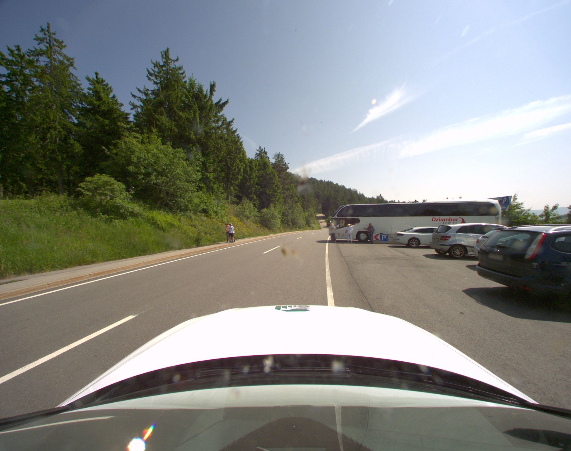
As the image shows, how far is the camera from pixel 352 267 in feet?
25.0

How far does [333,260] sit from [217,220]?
17.2 meters

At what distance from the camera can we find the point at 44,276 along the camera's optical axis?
6.72 meters

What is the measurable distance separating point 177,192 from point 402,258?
17.4 meters

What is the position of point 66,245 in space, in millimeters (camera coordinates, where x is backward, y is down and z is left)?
(-8718, 867, 9086)

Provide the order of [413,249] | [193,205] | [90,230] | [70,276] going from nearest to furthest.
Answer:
[70,276]
[90,230]
[413,249]
[193,205]

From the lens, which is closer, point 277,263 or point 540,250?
point 540,250

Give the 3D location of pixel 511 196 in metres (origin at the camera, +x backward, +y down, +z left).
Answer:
(-19.03, -2.47, -19.80)

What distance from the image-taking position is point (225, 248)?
1467 centimetres

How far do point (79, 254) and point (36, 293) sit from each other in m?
4.11

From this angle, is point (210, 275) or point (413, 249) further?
point (413, 249)

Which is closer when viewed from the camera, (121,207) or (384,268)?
(384,268)

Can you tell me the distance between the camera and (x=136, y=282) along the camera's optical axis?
5963 millimetres

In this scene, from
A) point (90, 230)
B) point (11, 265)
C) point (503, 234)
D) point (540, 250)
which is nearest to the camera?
point (540, 250)

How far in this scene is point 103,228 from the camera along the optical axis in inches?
432

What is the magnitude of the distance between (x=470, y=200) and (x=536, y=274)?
1657cm

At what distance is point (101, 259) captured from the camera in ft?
30.5

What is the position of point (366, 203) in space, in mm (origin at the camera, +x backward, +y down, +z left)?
(-19306, -1826, -6907)

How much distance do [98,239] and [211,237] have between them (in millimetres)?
9100

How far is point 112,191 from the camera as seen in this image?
12.2 meters

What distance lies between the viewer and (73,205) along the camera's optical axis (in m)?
11.4

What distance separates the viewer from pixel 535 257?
384 cm

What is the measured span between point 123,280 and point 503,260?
950 cm
